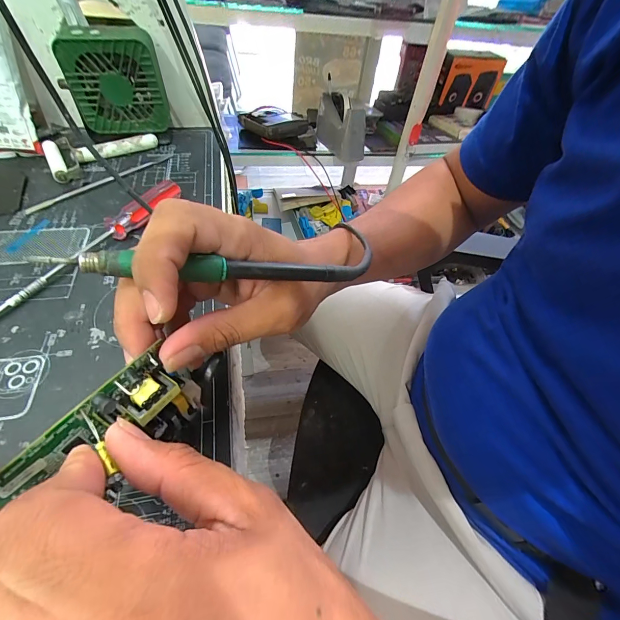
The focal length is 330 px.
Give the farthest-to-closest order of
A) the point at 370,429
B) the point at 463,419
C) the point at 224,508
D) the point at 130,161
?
the point at 370,429, the point at 130,161, the point at 463,419, the point at 224,508

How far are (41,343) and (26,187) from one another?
214mm

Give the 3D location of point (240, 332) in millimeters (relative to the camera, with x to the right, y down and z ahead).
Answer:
(-38, 12, 177)

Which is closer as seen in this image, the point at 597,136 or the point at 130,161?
the point at 597,136

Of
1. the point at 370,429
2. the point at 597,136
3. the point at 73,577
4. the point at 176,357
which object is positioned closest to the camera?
the point at 73,577

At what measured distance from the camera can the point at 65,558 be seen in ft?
0.266

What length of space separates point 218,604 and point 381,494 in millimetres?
352

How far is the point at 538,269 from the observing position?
223 millimetres

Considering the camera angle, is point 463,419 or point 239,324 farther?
point 463,419

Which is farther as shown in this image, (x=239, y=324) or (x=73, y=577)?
(x=239, y=324)

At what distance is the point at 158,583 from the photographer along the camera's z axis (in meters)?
0.083

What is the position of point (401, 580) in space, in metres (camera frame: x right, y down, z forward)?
(0.086, 0.256, 0.312)

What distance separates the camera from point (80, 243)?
31.1 centimetres

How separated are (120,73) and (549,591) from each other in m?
0.641

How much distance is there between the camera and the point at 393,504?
1.228 ft

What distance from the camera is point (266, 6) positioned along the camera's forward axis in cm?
61.4

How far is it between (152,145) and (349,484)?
20.67 inches

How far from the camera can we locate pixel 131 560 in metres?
0.085

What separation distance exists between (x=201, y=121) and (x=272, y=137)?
0.374 meters

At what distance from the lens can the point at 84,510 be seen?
9.0 centimetres

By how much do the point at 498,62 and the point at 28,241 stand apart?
1.256 metres

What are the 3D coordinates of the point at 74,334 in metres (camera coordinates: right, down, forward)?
(-0.181, 0.019, 0.252)

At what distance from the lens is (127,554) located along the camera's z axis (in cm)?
8.5
